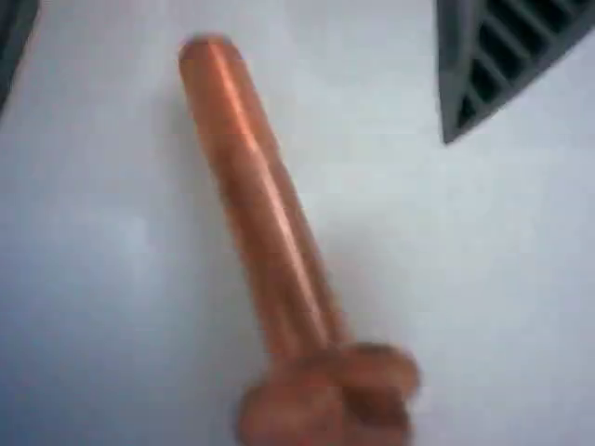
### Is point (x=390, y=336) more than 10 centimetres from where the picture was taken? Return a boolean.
True

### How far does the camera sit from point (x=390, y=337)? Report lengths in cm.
17.7

